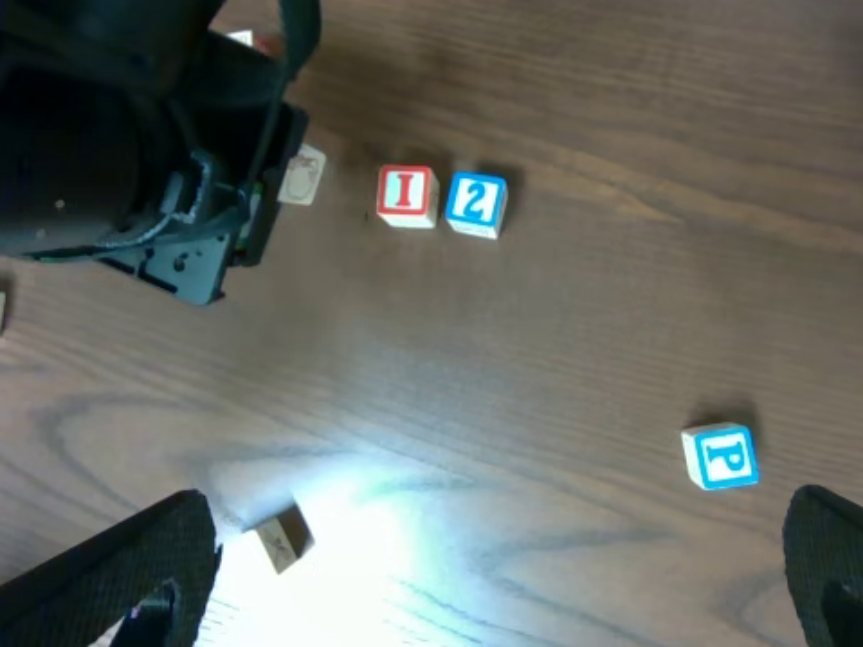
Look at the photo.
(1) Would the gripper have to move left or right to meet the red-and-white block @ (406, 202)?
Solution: left
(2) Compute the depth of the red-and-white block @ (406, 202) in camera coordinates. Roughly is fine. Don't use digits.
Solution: thirty-four centimetres
